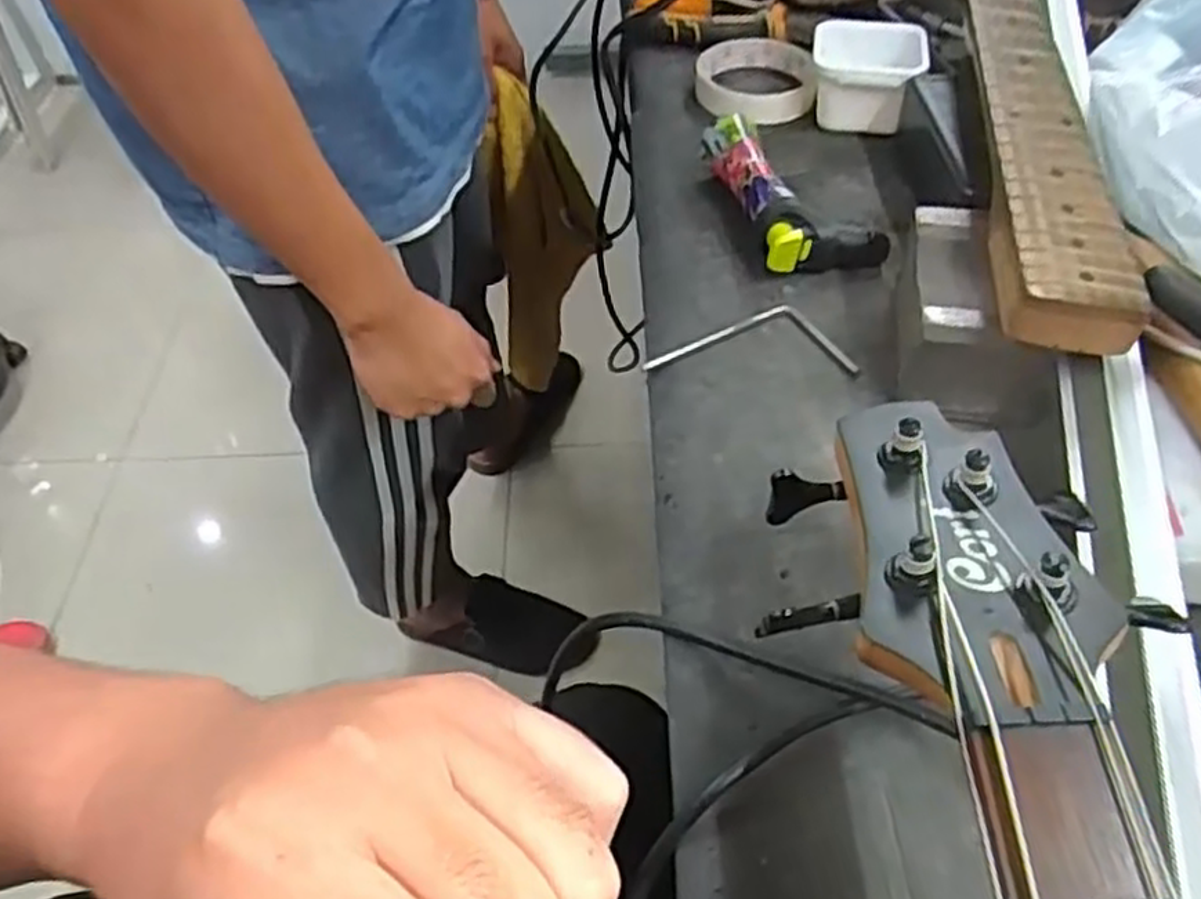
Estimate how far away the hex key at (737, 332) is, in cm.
50.6
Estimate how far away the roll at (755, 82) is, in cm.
66.0
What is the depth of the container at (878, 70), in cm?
62.8
